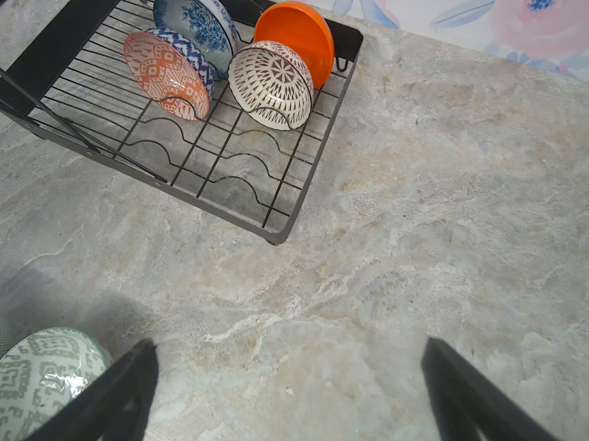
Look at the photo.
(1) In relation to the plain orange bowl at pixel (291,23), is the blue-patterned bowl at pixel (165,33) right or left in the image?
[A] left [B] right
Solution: A
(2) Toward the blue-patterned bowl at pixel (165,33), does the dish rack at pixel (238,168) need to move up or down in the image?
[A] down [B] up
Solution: B
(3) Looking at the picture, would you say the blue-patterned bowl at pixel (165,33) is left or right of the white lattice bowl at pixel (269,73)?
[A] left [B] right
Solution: A
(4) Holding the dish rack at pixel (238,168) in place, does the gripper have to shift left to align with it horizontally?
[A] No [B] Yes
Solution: B
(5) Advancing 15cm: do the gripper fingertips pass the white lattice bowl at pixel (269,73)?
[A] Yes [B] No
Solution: B
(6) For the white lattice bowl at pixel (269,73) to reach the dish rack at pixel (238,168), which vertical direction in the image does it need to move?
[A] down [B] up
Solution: A
